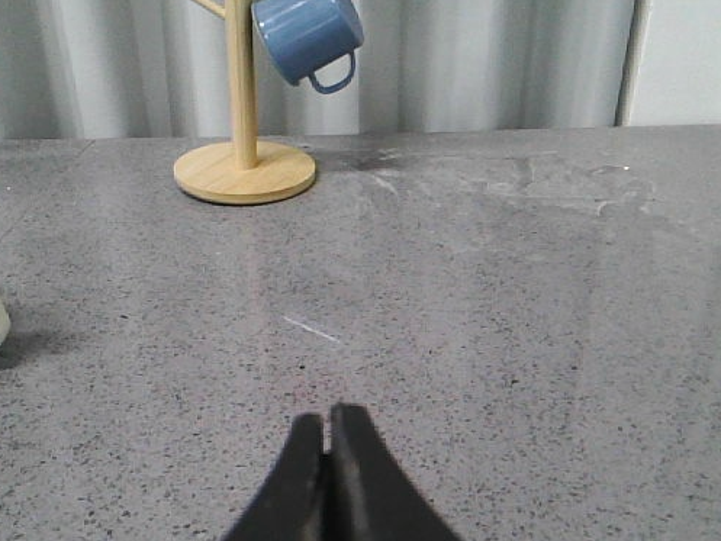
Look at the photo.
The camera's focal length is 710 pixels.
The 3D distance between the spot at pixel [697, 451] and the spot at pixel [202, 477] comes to 226mm.
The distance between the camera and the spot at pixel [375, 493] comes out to 86mm.
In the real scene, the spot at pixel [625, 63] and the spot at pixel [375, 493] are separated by 768mm, point to point.
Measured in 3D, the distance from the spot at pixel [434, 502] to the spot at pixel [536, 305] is 183mm.
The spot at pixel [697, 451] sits 340mm from the camera.
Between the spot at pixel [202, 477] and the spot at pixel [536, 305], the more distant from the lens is the spot at pixel [536, 305].
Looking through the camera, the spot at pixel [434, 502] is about 308mm away.
